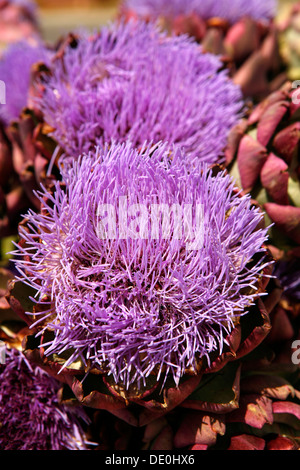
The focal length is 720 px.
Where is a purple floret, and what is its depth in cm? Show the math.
Pixel: (140, 265)
Opposite edges: (18, 267), (262, 261)
Span in pixels = √((262 - 18)² + (267 - 261)²) = 244 px
Physical span ≈ 10.5 cm
Depth = focal length × physical span / span in pixels = 720 × 10.5 / 244 = 31.0 cm
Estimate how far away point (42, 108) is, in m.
0.39
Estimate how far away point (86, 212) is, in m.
0.31
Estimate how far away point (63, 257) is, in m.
0.31
